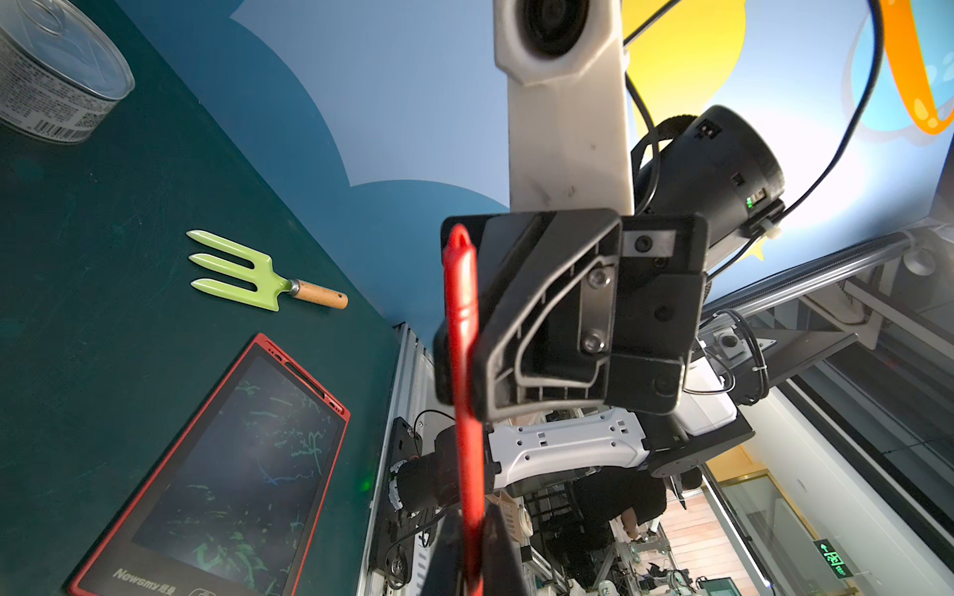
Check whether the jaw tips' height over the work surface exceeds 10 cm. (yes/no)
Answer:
Yes.
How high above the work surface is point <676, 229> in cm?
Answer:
34.0 cm.
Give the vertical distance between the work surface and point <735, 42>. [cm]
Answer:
61.7 cm.
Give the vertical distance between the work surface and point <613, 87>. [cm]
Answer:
33.3 cm.
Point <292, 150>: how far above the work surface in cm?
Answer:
4.2 cm.
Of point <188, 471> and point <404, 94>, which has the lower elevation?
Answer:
Point <188, 471>.
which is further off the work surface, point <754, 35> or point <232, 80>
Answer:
Point <754, 35>.
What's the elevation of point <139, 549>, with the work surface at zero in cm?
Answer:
0.0 cm.
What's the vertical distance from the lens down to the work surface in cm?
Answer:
29.2 cm.
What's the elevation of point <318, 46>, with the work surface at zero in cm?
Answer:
14.8 cm.
